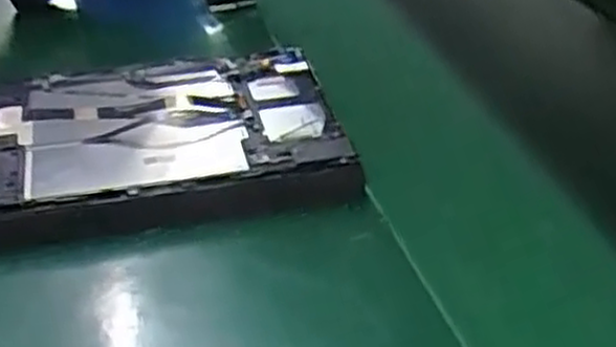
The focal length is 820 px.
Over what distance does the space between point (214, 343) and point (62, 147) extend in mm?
176

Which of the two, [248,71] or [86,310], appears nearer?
[86,310]

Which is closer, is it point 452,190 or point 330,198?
point 330,198

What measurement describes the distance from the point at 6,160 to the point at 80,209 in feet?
0.20

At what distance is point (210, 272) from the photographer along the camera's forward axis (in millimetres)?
451

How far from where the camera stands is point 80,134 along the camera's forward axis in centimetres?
51.8

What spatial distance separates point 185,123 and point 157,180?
2.45 inches

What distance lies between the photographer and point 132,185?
1.559 ft

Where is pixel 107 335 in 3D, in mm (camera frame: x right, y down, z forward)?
(-102, 83, 411)

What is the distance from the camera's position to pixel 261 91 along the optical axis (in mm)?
563

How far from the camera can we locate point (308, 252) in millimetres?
470

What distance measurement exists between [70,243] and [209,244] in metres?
0.08

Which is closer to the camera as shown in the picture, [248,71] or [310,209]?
[310,209]

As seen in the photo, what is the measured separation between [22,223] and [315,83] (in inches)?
8.74

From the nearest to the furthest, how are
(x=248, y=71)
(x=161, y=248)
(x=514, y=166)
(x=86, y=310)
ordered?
(x=86, y=310), (x=161, y=248), (x=248, y=71), (x=514, y=166)

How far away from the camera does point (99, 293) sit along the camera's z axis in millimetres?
437

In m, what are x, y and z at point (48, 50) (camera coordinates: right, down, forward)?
(-0.229, -0.108, 0.714)

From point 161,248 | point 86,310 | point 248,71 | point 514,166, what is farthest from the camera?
point 514,166

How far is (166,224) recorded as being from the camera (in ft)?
1.58

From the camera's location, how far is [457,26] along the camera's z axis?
0.99 metres

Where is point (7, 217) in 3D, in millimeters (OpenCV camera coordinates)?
(-171, 25, 457)

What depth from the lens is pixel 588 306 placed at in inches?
19.12
